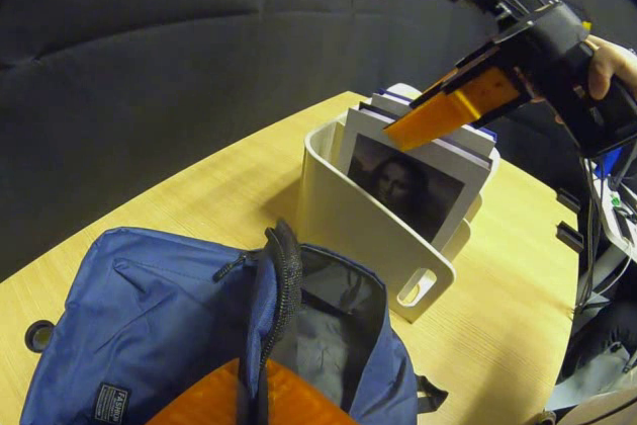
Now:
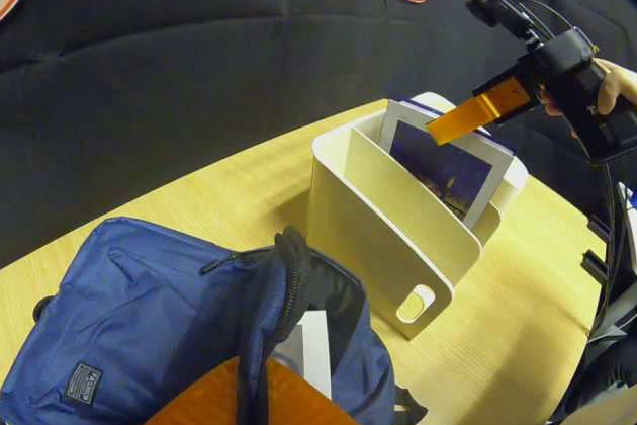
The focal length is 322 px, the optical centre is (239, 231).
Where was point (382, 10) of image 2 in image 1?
[349, 5]
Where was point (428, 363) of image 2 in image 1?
[436, 345]
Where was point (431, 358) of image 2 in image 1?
[438, 340]
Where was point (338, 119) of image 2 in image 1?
[308, 114]
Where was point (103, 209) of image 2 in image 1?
[83, 222]
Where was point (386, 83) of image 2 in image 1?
[350, 76]
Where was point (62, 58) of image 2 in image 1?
[39, 61]
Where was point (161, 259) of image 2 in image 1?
[164, 269]
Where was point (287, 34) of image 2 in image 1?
[259, 32]
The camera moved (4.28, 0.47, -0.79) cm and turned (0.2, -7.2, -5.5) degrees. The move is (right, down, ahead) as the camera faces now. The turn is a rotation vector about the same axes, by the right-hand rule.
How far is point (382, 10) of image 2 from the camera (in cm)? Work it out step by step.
In image 1: (349, 5)
Lens distortion: too large to triangulate
Depth ≈ 44.2 cm
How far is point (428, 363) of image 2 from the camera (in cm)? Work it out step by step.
In image 1: (436, 345)
Lens distortion: too large to triangulate
Depth ≈ 32.0 cm
